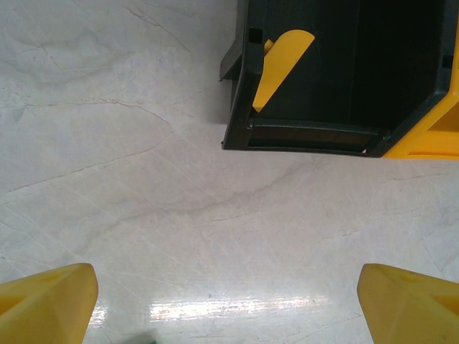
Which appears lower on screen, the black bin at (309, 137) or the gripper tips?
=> The gripper tips.
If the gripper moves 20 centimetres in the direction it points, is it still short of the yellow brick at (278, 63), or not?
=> No.
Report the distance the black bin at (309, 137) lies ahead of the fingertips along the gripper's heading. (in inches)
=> 4.3 inches.
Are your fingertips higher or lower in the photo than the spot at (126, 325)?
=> Higher.
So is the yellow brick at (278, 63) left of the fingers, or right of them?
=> Right.
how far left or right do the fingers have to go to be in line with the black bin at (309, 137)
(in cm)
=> 5.5 centimetres to the right.
